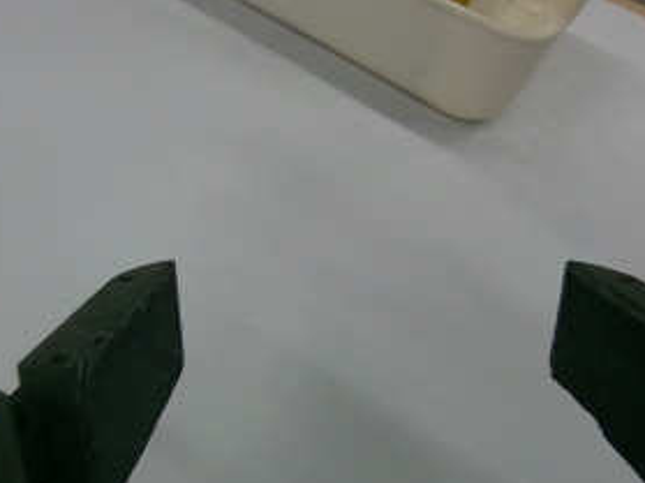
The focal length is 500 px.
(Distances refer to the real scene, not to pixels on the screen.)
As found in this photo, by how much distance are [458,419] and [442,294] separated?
0.042m

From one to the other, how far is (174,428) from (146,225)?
67mm

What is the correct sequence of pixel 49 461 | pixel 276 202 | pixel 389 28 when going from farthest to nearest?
1. pixel 389 28
2. pixel 276 202
3. pixel 49 461

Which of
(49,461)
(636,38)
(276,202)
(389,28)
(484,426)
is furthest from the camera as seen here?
(636,38)

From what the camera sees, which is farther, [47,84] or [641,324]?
[47,84]

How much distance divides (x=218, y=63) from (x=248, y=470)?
0.165 m

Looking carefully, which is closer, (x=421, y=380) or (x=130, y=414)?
(x=130, y=414)

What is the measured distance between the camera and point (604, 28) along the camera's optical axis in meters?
0.300

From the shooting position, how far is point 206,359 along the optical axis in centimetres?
14.3

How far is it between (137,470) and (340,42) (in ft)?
0.599

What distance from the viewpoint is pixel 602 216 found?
8.13 inches

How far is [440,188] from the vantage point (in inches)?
7.84

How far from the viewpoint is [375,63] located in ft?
0.720

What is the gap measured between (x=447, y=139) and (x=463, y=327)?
0.089 metres

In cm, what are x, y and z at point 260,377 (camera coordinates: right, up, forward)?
(-1.8, -3.9, 14.2)

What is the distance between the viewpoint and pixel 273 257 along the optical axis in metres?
0.167

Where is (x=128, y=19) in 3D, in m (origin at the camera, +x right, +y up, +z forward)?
(-0.086, 0.099, 0.225)

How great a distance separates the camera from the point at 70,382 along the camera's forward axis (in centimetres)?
6.1

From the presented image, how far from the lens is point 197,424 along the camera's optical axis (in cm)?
13.2

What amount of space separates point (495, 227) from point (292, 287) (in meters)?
0.085

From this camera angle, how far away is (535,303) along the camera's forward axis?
0.573 feet

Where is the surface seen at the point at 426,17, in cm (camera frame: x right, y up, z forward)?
(3.9, 8.4, 18.9)
